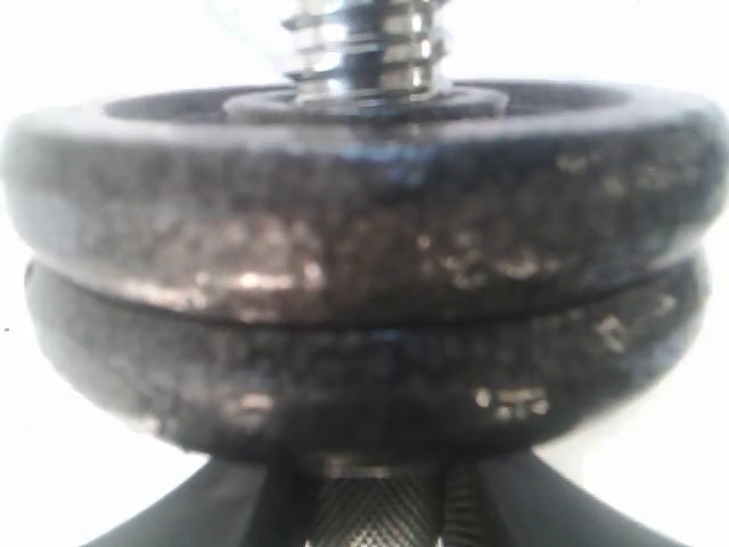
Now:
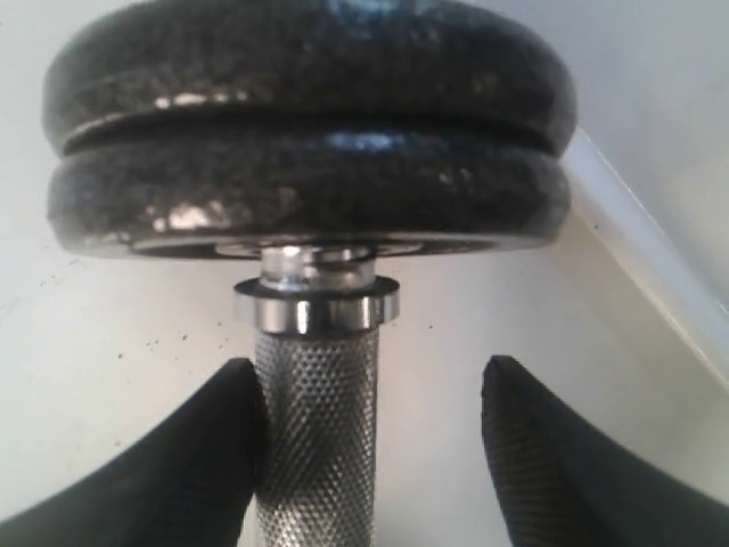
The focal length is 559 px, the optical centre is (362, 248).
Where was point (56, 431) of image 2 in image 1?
out of view
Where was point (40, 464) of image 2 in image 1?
out of view
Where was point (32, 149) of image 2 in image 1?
out of view
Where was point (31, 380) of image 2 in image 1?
out of view
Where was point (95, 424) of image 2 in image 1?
out of view
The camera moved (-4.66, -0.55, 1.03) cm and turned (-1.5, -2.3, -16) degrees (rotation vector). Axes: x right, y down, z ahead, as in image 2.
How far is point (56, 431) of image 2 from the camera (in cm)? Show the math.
In image 1: out of view, so can't triangulate
Depth by eye ≈ 16.0 cm
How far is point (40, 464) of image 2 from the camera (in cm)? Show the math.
In image 1: out of view, so can't triangulate
Depth by eye ≈ 16.0 cm
